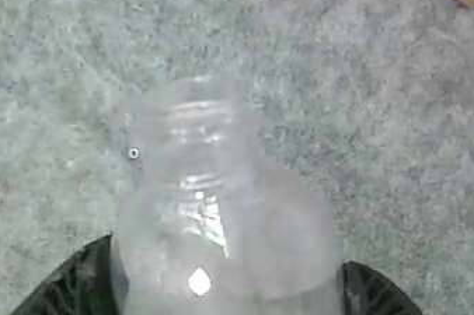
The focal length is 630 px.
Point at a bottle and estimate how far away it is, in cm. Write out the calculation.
Pixel: (227, 259)
Edge pixels: (118, 300), (340, 285)
Span in pixels = √((340 − 118)² + (300 − 285)²) = 223 px
True span ≈ 4.7 cm
Distance = focal length × true span / span in pixels = 630 × 4.7 / 223 = 13.3 cm
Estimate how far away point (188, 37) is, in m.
0.174
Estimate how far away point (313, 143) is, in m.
0.179
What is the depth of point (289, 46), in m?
0.177
